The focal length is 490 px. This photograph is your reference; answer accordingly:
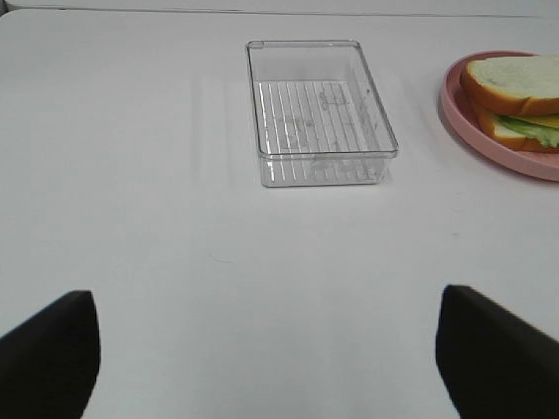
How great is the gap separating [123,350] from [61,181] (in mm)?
188

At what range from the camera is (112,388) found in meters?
0.345

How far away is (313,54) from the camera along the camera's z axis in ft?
1.878

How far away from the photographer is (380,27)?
68.8cm

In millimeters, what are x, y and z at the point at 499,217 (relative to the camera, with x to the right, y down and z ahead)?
(211, 8, 479)

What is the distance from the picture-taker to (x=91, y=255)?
1.352ft

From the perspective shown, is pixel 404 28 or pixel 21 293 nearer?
pixel 21 293

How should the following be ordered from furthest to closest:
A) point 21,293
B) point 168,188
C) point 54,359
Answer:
point 168,188
point 21,293
point 54,359

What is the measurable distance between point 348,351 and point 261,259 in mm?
104

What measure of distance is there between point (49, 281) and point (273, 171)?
0.704 feet

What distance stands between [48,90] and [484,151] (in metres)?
0.479

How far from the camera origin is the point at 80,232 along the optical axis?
426 millimetres

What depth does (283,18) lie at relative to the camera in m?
0.684

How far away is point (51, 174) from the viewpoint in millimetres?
465

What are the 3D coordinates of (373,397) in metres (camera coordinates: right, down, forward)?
(0.067, 0.133, 0.356)

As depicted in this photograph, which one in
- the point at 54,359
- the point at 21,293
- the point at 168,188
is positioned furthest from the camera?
the point at 168,188

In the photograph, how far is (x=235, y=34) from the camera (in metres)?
0.648

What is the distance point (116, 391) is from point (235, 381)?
82 millimetres

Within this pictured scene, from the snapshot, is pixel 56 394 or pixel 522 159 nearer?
pixel 56 394

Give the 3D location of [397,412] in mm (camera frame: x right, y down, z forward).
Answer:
(82, 141, 351)

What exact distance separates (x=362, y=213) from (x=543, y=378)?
386 millimetres

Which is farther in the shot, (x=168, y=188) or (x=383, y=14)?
(x=383, y=14)

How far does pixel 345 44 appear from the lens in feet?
1.864
